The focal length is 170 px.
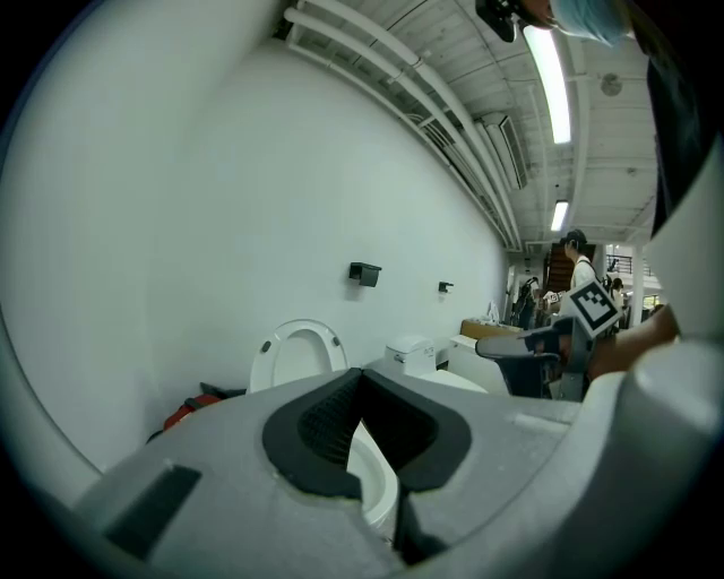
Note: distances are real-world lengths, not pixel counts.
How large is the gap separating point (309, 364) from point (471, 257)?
264.2 cm

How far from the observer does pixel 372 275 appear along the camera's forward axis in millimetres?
1054

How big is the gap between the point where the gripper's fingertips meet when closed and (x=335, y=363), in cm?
61.9

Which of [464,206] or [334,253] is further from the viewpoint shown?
[464,206]

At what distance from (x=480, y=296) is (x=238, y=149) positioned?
362.3 cm

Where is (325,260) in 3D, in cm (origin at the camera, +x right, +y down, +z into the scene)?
(-22.5, -14.8, 96.6)

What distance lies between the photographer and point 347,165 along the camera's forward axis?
0.98 meters

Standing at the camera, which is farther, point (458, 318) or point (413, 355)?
point (458, 318)

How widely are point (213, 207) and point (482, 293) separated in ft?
12.24

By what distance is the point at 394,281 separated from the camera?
1.33 m

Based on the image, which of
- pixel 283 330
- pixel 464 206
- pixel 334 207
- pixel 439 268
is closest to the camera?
pixel 283 330

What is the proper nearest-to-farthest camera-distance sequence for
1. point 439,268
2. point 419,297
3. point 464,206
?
1. point 419,297
2. point 439,268
3. point 464,206

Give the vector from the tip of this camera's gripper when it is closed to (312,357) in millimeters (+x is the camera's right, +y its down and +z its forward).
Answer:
(-205, 222, 502)

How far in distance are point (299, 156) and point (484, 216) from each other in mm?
3421

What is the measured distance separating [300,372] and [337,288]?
1.830ft

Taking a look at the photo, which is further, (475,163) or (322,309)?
(475,163)

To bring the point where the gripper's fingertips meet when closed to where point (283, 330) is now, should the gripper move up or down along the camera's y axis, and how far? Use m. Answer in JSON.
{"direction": "down", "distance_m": 0.102}

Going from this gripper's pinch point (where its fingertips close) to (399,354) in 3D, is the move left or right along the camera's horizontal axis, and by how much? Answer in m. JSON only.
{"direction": "right", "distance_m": 0.210}

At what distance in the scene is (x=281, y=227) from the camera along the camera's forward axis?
79.9 centimetres

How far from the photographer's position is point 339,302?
1.05 meters

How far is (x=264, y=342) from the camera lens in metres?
0.50

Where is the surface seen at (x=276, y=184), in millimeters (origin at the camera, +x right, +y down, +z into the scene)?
(-452, -524, 751)

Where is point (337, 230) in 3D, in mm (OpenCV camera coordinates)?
(-160, -339, 995)

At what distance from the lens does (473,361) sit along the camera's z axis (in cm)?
162.4

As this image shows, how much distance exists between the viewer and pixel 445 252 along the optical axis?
1.81 meters

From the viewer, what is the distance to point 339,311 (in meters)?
1.06

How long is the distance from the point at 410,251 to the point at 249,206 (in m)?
1.20
